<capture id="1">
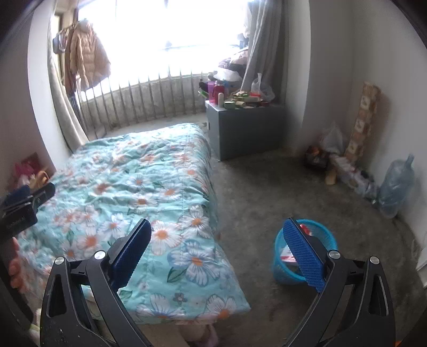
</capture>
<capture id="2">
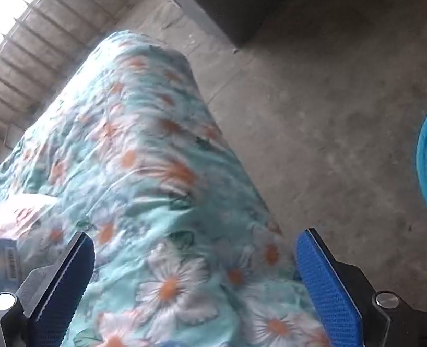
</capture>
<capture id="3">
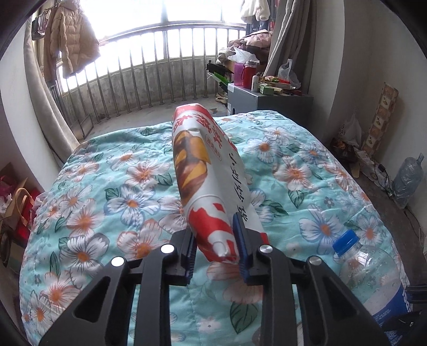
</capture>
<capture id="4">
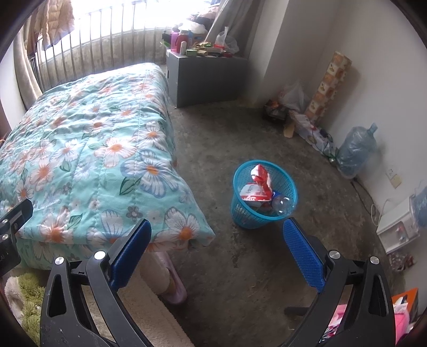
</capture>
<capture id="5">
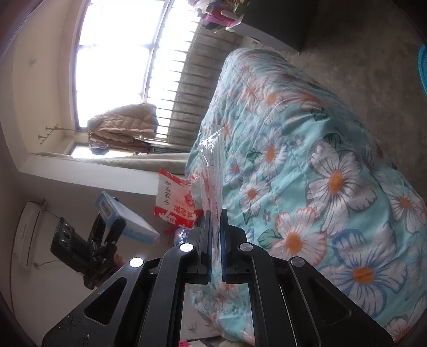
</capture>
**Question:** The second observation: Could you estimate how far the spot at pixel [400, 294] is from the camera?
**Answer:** 0.50 metres.

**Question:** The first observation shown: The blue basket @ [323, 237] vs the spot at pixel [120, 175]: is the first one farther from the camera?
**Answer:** Yes.

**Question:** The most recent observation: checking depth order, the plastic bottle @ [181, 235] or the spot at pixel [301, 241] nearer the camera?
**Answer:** The spot at pixel [301, 241].

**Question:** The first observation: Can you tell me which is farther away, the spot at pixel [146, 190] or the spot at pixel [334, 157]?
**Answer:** The spot at pixel [334, 157].

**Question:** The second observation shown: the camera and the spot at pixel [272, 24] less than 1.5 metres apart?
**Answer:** Yes.

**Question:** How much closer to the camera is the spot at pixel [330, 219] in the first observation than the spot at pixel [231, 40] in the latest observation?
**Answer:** 0.82 metres.

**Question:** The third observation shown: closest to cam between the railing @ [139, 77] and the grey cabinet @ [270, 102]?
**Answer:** The grey cabinet.

